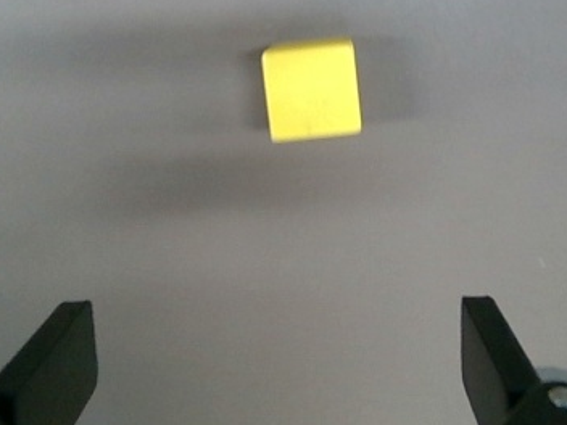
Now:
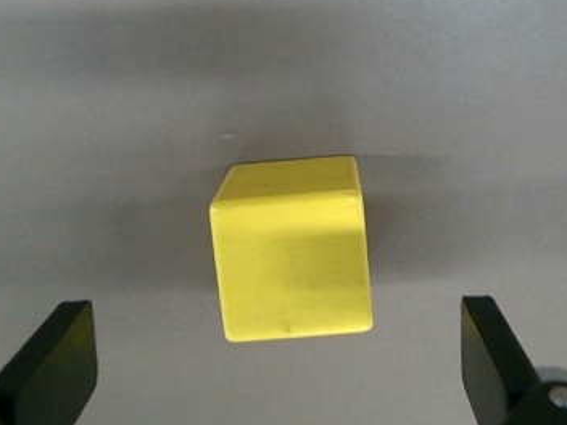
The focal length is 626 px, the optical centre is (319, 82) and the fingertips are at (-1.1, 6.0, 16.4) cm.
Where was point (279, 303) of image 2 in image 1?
[304, 114]
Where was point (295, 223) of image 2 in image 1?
[313, 64]
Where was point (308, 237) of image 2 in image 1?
[321, 73]
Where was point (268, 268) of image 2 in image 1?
[297, 93]
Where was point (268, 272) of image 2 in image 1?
[297, 96]
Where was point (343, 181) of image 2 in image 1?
[343, 40]
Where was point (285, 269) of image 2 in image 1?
[308, 93]
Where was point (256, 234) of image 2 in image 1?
[291, 71]
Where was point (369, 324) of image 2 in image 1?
[359, 128]
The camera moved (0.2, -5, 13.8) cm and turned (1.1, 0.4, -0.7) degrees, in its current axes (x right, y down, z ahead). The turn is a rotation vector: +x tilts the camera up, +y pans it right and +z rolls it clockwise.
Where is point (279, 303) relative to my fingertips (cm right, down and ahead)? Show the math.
Same point in image 1: (304, 114)
Lens distortion: small
With the camera's turn undone = (304, 114) rotated by (-1.1, -0.4, 0.7) degrees = (299, 126)
Parallax in y = 126 - 303 = -177 px
Pixels from centre = 126 - 82 = 44 px
Depth = (focal length × move down - pixels from centre × move ahead) / parallax = (626 × (-5) - 44 × 13.8) / (-177) = (-3130 - 607.2) / (-177) = -3737.2 / (-177) = 21.1 cm
Right of the camera = (x - centre x) × depth / focal length = (279 - 319) × 21.1 / 626 = -1.3 cm
Down from the camera = (y - centre y) × depth / focal length = (303 - 82) × 21.1 / 626 = 7.4 cm
Offset = (right, down, depth) - fingertips = (-1.3, 7.4, 21.1) - (-1.1, 6.0, 16.4) = (-0.2, 1.4, 4.7) cm
Is that point where the fingertips would close? no
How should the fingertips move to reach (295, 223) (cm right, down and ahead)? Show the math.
Same point in image 1: (313, 64)
Lens distortion: small
With the camera's turn undone = (313, 64) rotated by (-1.1, -0.4, 0.7) degrees = (309, 76)
Parallax in y = 76 - 223 = -147 px
Pixels from centre = 76 - 82 = -6 px
Depth = (focal length × move down - pixels from centre × move ahead) / parallax = (626 × (-5) - (-6) × 13.8) / (-147) = (-3130 - (-82.8)) / (-147) = -3047.2 / (-147) = 20.7 cm
Right of the camera = (x - centre x) × depth / focal length = (295 - 319) × 20.7 / 626 = -0.8 cm
Down from the camera = (y - centre y) × depth / focal length = (223 - 82) × 20.7 / 626 = 4.7 cm
Offset = (right, down, depth) - fingertips = (-0.8, 4.7, 20.7) - (-1.1, 6.0, 16.4) = (0.3, -1.3, 4.3) cm
Is that point where the fingertips would close? no
